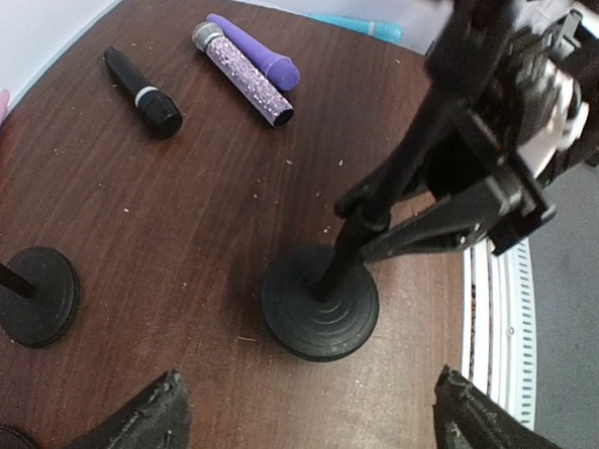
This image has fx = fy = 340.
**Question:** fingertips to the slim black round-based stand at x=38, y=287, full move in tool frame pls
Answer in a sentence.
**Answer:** Move the gripper 27.8 centimetres left, 8.9 centimetres down and 14.8 centimetres forward.

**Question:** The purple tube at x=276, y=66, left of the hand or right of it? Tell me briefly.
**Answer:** Left.

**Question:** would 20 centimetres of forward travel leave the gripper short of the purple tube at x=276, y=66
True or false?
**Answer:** True

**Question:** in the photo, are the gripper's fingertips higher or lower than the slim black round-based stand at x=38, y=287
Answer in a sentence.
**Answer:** In the photo, the gripper's fingertips appear lower than the slim black round-based stand at x=38, y=287.

